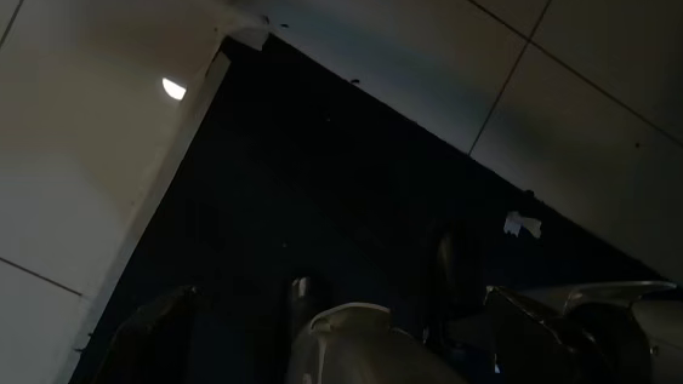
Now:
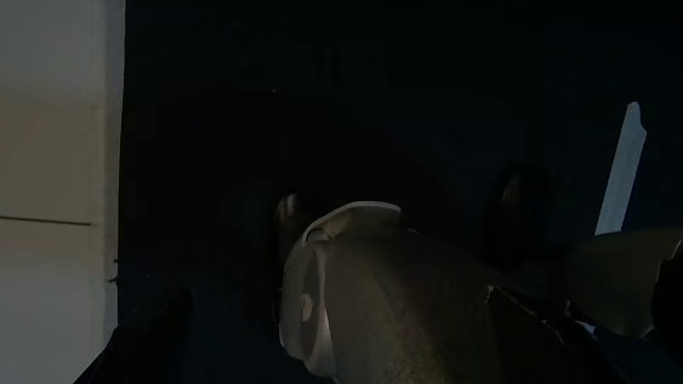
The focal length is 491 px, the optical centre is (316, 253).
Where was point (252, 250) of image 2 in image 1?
[212, 367]
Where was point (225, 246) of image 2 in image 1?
[190, 355]
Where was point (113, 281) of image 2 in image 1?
[79, 351]
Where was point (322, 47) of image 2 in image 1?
[333, 227]
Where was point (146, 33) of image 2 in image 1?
[199, 165]
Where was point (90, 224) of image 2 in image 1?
[81, 295]
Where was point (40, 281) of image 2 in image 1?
[13, 328]
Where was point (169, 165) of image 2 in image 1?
[172, 272]
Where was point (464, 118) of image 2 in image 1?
[424, 320]
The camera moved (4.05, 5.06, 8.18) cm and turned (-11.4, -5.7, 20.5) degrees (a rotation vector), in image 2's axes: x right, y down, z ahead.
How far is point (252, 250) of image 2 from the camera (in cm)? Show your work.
Same point in image 1: (212, 367)
Lens distortion: small
With the camera's turn undone = (212, 367) rotated by (11.4, 5.7, -20.5) degrees = (291, 288)
Shift in x = 291 - 252 = 39 px
Pixels from centre = 291 - 316 = -25 px
Depth = (focal length * move right - pixels from centre * move ahead) / shift = (491 * 4.05 - (-25) * 8.18) / 39 = (1988.55 - (-204.5)) / 39 = 2193.05 / 39 = 56.2 cm
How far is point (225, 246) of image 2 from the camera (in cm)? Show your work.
Same point in image 1: (190, 355)
Lens distortion: small
With the camera's turn undone = (190, 355) rotated by (11.4, 5.7, -20.5) degrees = (267, 284)
Shift in x = 267 - 225 = 42 px
Pixels from centre = 267 - 316 = -49 px
Depth = (focal length * move right - pixels from centre * move ahead) / shift = (491 * 4.05 - (-49) * 8.18) / 42 = (1988.55 - (-400.82)) / 42 = 2389.37 / 42 = 56.9 cm
